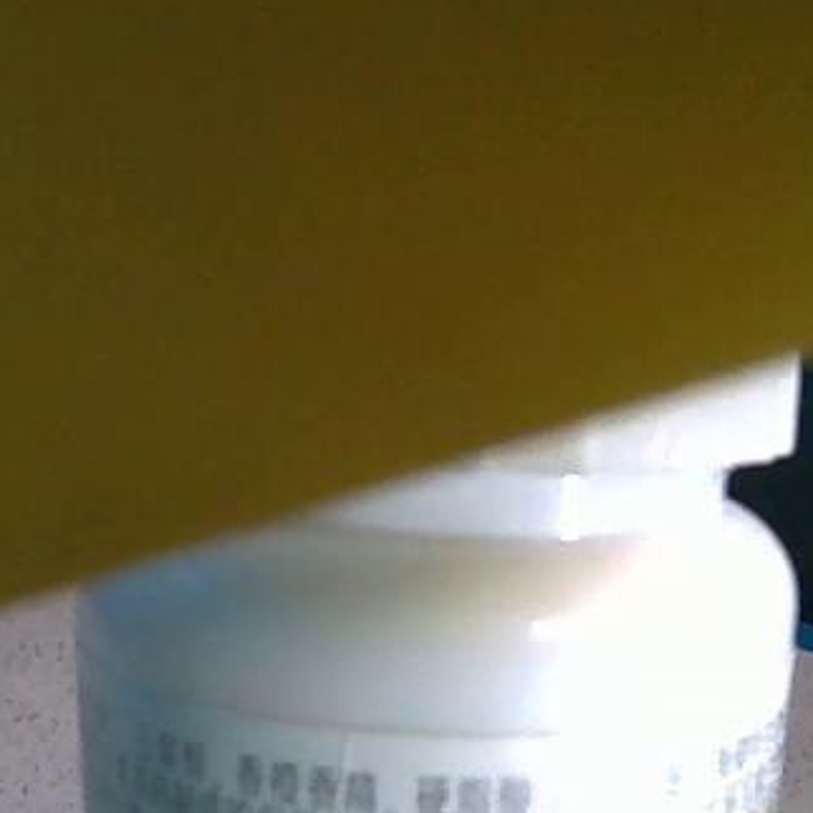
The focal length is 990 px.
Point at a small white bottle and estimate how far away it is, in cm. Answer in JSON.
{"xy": [425, 753], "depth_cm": 4.9}
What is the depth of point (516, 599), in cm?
5.0
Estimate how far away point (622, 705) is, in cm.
5.1
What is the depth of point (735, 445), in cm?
5.6
